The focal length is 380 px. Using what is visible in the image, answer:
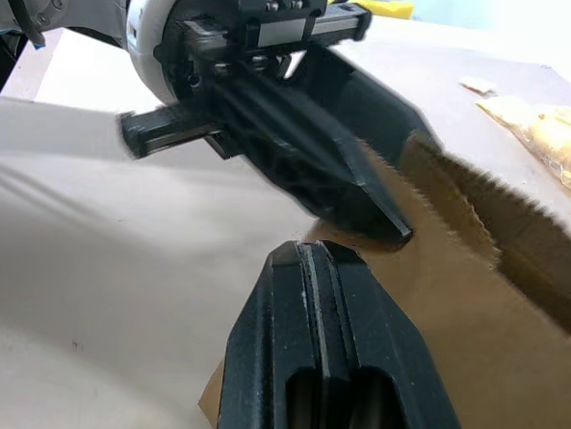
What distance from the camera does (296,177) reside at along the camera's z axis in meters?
0.106

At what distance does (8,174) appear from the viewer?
0.755ft

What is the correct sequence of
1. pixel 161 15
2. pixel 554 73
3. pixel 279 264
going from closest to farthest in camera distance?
pixel 279 264 < pixel 161 15 < pixel 554 73

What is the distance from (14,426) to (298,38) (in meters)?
0.182

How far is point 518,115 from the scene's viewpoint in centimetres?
45.5

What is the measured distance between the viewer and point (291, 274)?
2.89 inches

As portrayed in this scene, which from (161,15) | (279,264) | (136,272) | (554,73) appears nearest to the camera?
(279,264)

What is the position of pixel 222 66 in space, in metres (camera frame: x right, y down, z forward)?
(-0.019, -0.045, 0.115)

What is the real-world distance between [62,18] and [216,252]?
135mm

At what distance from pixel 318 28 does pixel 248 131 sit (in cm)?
4.6

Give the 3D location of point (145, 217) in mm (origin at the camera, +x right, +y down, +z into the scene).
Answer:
(-85, 2, 227)

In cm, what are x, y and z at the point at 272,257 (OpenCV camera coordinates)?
(-0.3, 0.9, 8.0)

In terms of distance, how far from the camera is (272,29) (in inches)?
4.46

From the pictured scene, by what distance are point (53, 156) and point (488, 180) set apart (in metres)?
0.258

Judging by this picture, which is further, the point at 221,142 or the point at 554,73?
the point at 554,73

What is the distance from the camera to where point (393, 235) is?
0.097 m

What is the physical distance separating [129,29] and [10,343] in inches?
5.77

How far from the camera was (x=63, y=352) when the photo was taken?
0.167 meters

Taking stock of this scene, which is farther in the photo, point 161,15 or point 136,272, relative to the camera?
point 136,272

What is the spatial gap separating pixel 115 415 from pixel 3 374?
53 millimetres

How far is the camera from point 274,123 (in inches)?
4.28

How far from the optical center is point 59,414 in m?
0.150

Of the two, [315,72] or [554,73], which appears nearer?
[315,72]
